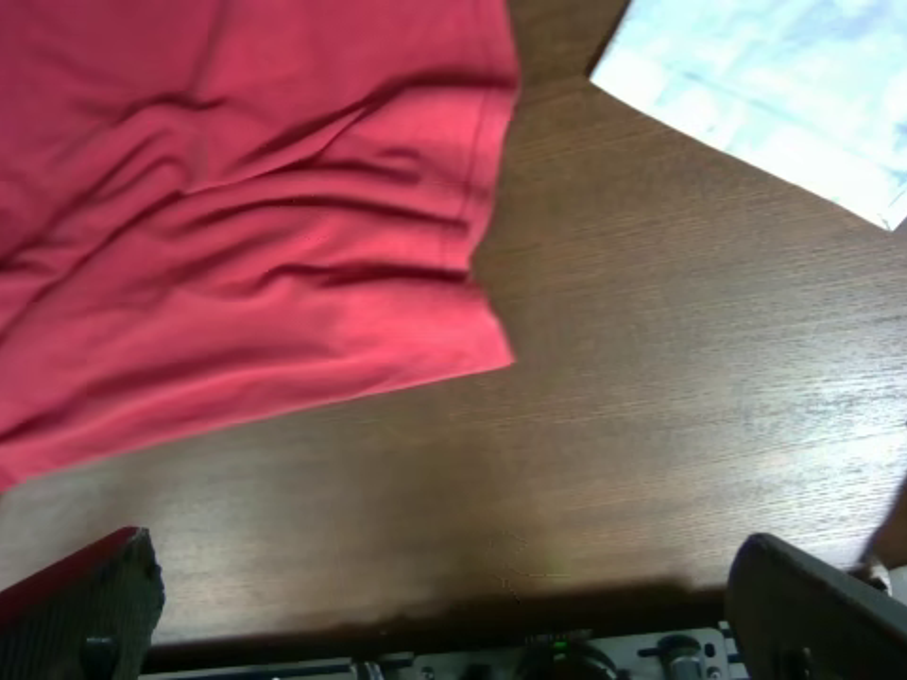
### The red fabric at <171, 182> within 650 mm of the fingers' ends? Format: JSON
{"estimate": true}

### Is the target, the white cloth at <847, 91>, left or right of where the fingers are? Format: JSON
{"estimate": "right"}

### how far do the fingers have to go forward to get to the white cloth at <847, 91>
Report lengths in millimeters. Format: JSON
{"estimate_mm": 252}

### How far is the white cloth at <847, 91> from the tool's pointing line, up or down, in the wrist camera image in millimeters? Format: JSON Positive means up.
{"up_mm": 57}

